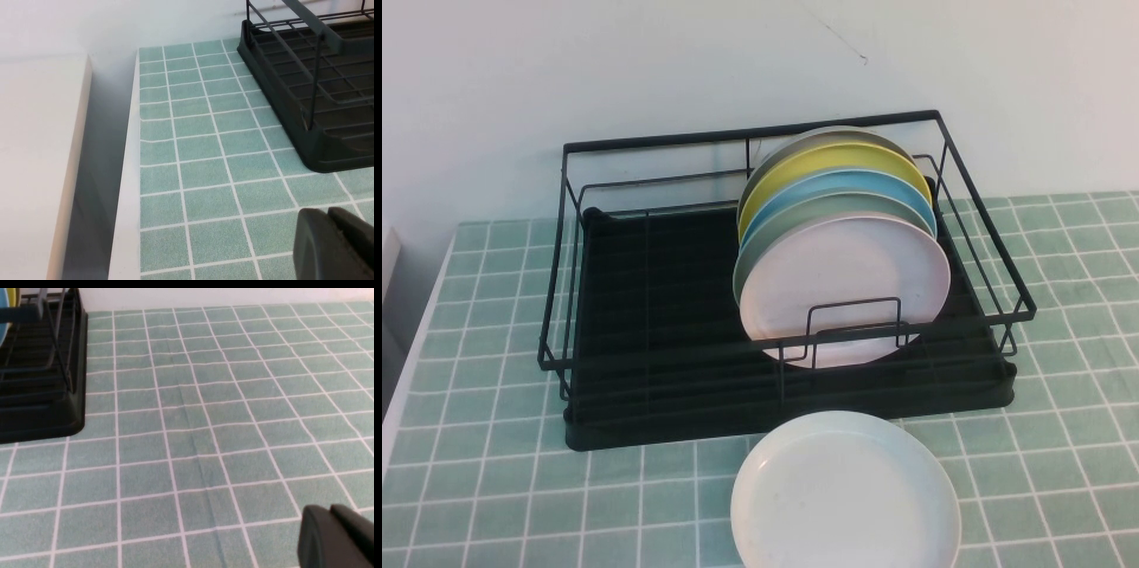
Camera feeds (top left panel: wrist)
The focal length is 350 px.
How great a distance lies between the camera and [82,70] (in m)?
0.556

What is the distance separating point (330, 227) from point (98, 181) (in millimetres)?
703

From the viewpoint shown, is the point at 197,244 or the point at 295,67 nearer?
the point at 197,244

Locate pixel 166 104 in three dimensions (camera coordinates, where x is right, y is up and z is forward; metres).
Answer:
(-0.029, 0.051, 0.457)

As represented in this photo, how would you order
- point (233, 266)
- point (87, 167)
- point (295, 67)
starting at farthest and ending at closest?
point (87, 167) → point (295, 67) → point (233, 266)

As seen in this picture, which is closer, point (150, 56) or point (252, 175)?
point (252, 175)

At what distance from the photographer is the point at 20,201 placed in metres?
0.348

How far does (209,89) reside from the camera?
0.479m

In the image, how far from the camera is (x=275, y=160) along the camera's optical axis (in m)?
0.362

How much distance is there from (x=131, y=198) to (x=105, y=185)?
45.2 centimetres

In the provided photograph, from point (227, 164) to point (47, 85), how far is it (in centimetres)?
31.4

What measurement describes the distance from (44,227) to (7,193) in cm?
6.8

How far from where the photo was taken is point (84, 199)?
78.6 cm

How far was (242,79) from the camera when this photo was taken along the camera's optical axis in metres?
0.491

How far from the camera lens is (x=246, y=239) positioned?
0.292 meters

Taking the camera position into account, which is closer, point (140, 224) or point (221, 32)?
point (140, 224)

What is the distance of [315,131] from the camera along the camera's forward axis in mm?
333

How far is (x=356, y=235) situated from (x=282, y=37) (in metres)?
0.518

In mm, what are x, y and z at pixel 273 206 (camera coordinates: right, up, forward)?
(75, -56, 317)

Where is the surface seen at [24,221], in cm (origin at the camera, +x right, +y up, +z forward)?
(-15.0, -7.2, 32.8)

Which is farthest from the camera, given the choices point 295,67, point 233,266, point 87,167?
point 87,167

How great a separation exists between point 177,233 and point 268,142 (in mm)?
150

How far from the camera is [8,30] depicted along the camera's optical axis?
1.830ft
